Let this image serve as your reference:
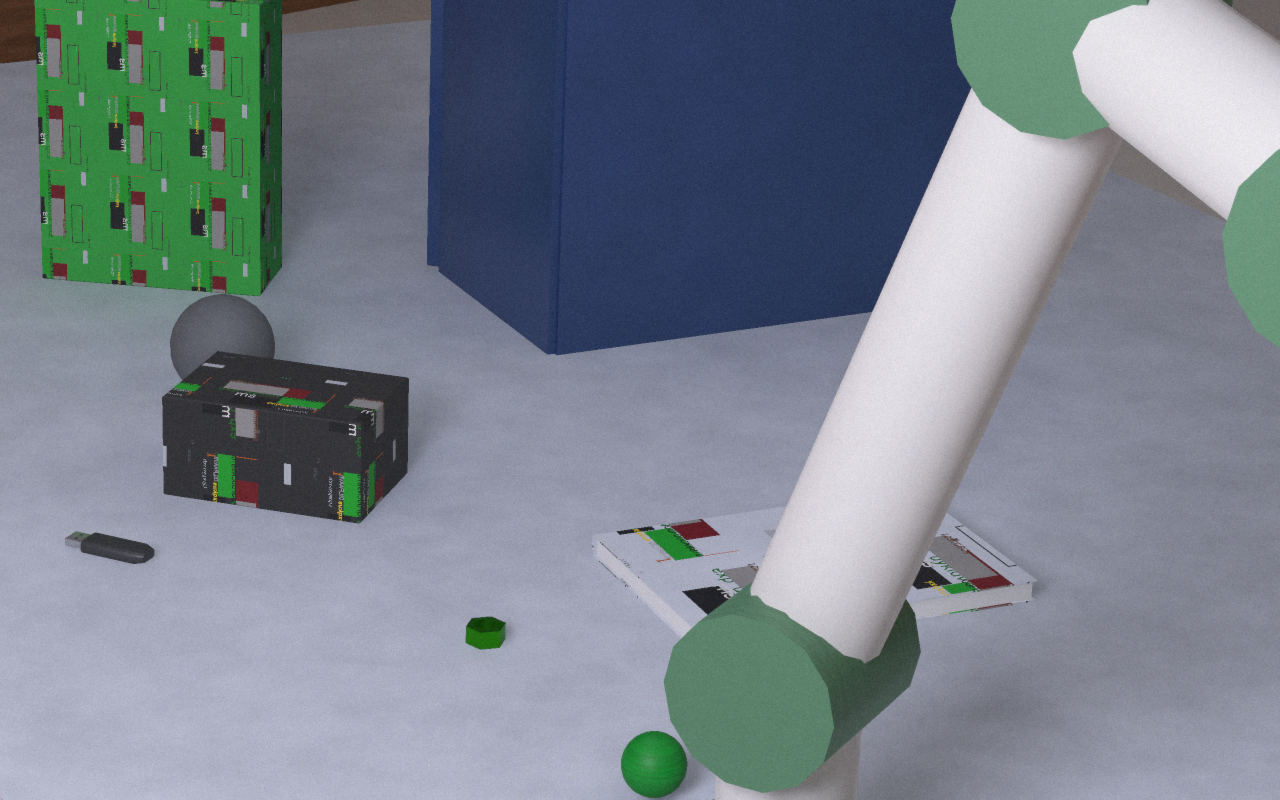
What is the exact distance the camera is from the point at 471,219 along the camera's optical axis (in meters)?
2.257

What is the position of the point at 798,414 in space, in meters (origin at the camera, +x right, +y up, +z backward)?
(0.102, -0.009, -2.087)

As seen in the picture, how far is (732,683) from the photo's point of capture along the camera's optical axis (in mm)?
1416

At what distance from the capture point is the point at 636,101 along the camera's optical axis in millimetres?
2132

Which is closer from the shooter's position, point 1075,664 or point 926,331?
point 926,331

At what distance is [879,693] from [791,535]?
9.0cm

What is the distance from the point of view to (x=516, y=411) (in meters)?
2.073

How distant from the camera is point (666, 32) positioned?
2.125m

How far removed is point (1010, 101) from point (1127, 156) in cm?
411.0

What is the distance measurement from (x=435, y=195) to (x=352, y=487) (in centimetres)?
46.5

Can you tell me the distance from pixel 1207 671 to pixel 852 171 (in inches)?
23.15

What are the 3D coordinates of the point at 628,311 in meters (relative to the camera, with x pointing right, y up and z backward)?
(-0.008, 0.060, -2.186)

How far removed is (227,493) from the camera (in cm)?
191.1

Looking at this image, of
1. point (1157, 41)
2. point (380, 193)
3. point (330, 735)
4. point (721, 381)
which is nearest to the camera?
point (1157, 41)

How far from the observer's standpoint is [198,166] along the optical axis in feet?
7.314

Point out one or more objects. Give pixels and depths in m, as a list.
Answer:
- plug [111, 547]: 1.831 m
- ball [219, 332]: 2.034 m

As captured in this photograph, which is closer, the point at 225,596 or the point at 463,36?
the point at 225,596

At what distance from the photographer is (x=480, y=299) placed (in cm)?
226.1
